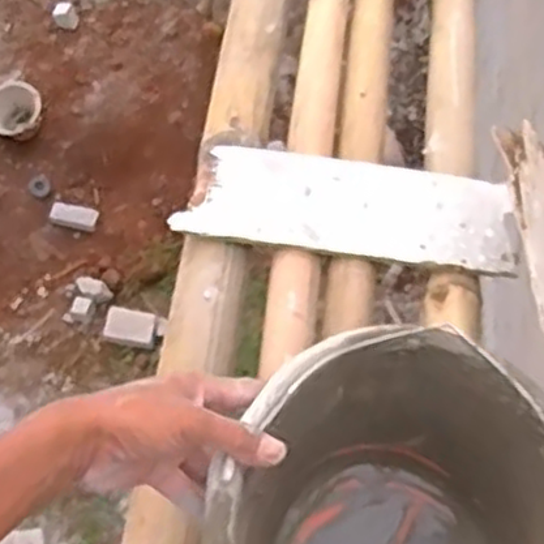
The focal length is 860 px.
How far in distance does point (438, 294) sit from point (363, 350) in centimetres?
28.6

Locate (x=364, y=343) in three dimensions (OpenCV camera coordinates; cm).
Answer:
(7.0, 5.3, 63.7)

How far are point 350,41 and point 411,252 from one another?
0.32 meters

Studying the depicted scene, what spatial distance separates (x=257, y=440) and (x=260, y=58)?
0.60 meters

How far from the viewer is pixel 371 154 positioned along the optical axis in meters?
0.99

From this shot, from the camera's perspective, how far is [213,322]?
0.87 meters

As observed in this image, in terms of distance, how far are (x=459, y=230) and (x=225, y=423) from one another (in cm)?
45.1

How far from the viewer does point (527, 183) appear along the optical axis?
0.76m

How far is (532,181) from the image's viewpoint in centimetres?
76.7

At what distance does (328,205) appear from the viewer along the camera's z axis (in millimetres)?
923

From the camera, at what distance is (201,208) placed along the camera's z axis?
0.91 meters

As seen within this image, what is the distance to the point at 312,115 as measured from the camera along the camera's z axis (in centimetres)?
100.6

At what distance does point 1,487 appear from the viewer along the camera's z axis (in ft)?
1.70

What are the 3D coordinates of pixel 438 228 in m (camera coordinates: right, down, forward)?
(0.182, -0.048, 0.922)

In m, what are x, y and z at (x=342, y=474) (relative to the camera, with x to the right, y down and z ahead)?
(0.064, 0.182, 0.778)

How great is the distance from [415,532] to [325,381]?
20.2cm

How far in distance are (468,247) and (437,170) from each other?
12.2cm

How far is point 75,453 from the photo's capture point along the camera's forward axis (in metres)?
0.54
